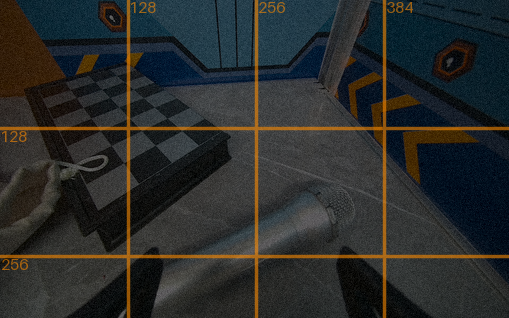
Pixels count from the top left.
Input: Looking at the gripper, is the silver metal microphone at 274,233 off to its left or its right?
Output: Should be right.
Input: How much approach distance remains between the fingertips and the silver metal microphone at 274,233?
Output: The silver metal microphone at 274,233 is 4.3 centimetres ahead.
